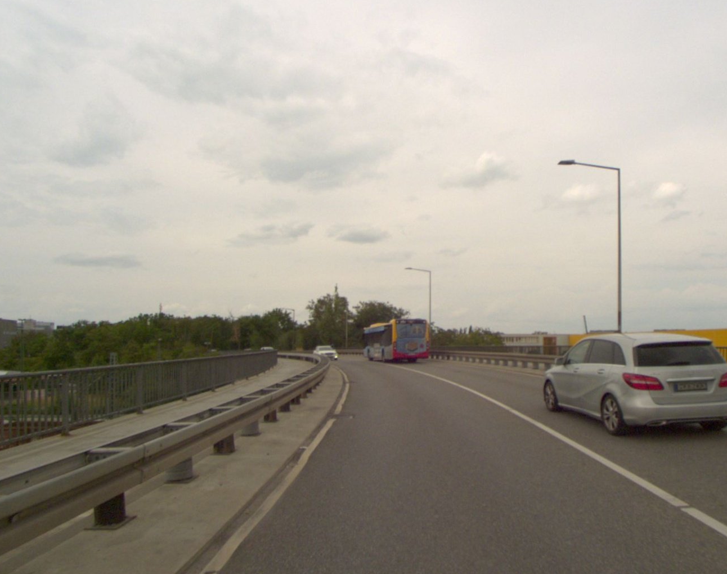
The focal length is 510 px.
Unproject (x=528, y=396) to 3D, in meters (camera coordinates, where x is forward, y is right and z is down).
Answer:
(13.35, 4.55, 2.97)

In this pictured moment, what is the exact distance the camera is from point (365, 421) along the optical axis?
10541 mm

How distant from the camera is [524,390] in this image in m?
14.8

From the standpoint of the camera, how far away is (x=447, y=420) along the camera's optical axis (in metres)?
10.1

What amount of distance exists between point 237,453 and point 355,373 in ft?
64.1

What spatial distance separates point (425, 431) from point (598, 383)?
325 cm

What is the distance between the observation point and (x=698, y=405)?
5608 millimetres

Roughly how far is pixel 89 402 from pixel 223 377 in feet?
24.2

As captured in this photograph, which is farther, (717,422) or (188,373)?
(188,373)

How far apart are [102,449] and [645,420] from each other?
767 centimetres

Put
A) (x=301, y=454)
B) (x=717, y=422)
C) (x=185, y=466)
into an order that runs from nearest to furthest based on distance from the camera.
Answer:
1. (x=185, y=466)
2. (x=717, y=422)
3. (x=301, y=454)

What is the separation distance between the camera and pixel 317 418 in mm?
10852

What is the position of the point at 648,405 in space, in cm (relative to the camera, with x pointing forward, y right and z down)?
(609, 367, 150)

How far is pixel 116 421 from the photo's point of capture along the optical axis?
948cm

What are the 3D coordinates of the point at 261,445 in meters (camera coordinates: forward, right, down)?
(7.98, -1.54, 2.47)

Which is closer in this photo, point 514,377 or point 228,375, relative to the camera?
point 228,375

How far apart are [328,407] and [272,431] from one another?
3586 mm

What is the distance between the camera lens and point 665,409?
18.9 feet

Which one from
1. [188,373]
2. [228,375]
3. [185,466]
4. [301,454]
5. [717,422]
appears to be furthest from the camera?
[228,375]

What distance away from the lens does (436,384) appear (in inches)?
732

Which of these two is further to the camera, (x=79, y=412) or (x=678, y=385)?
(x=79, y=412)

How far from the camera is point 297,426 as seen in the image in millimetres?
9716

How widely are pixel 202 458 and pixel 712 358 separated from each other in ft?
19.7
